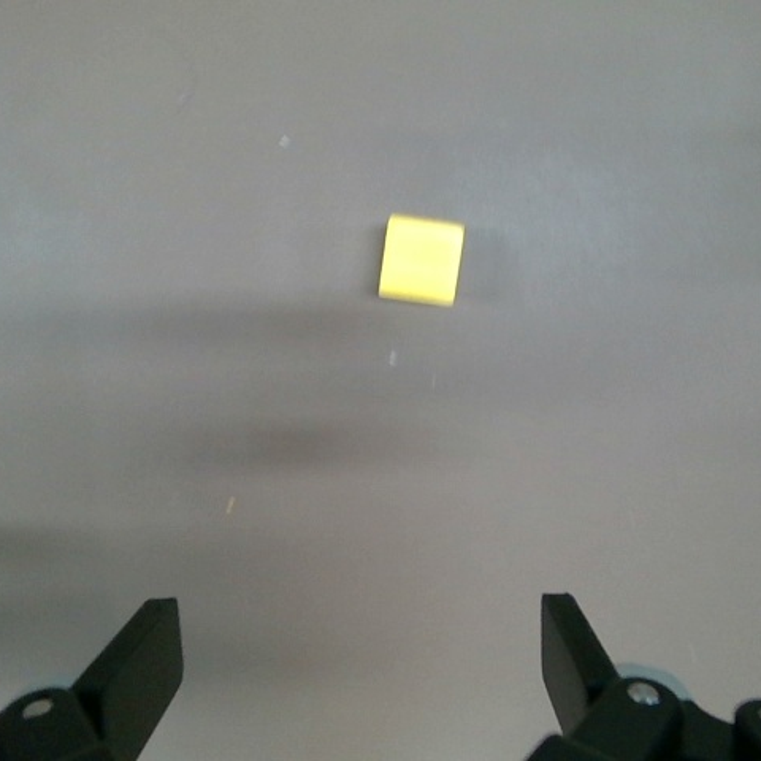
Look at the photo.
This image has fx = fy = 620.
(1) On which side, left or right, of the fingers is the block?
Solution: right
(2) How far in front of the tool tip does the block sit along the gripper's axis, ignoring sideways offset?
Solution: approx. 9.9 in
